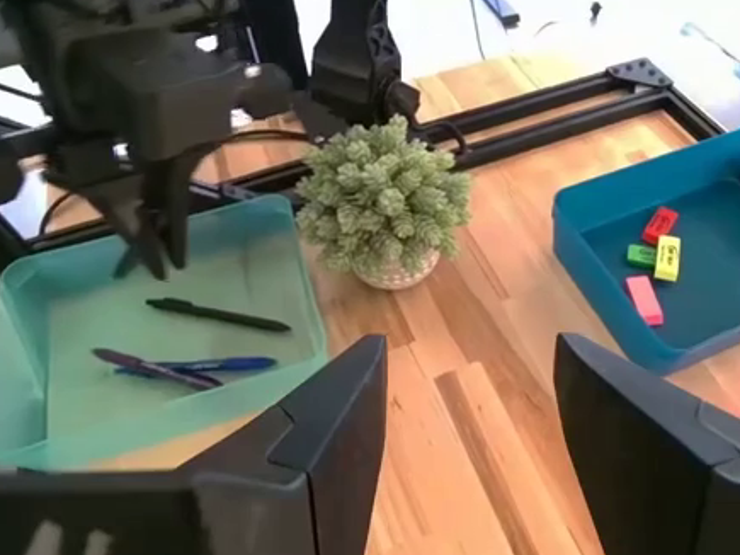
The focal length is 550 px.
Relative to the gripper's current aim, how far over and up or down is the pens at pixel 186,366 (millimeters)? 220 millimeters to the left, then 198 millimeters down
